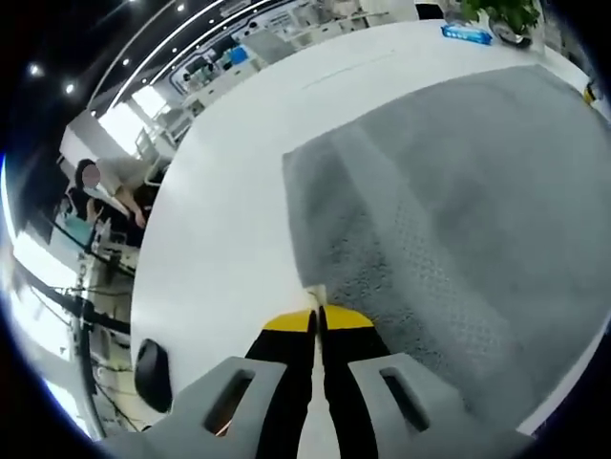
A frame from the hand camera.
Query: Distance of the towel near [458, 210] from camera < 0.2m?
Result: yes
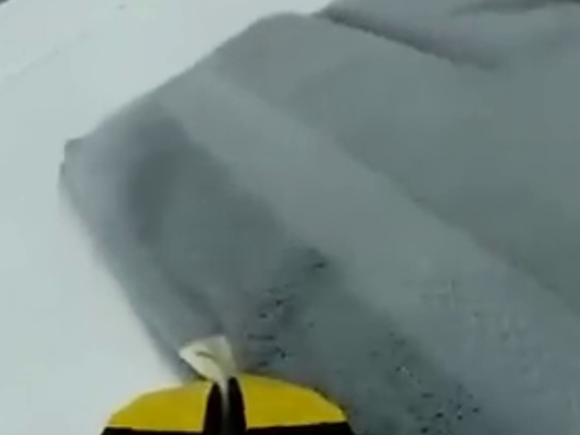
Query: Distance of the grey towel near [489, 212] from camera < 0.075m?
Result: no
